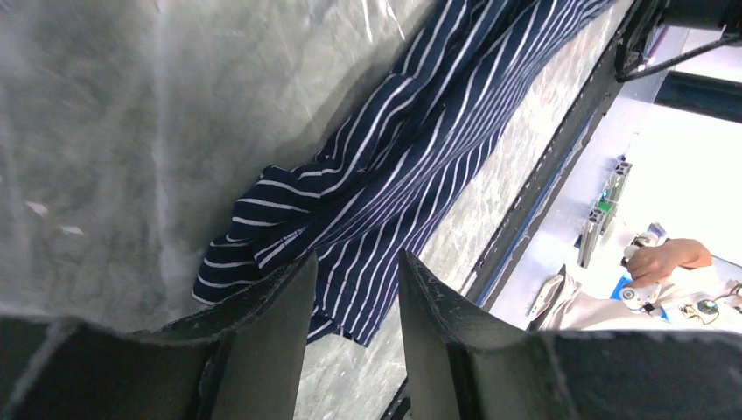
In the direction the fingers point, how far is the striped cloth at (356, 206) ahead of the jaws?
about 0.011 metres
